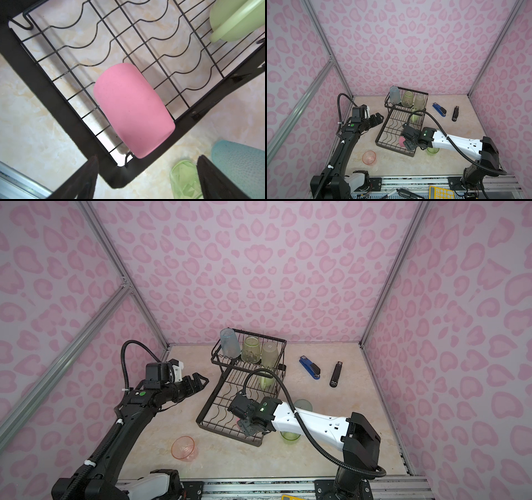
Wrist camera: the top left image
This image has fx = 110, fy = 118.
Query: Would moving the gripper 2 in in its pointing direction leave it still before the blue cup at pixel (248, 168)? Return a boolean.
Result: false
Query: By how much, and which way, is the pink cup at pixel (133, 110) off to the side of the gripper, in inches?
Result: left: 0.6 in
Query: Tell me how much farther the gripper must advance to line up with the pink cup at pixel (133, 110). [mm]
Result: 49 mm
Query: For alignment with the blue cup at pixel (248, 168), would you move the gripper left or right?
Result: right
